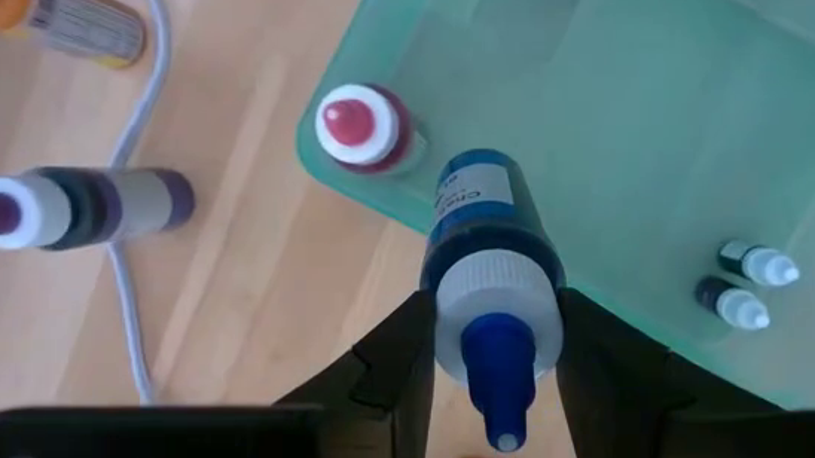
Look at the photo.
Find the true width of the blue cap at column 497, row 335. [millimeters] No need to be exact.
12 millimeters.
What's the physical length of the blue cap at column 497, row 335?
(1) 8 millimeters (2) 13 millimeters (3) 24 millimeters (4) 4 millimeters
3
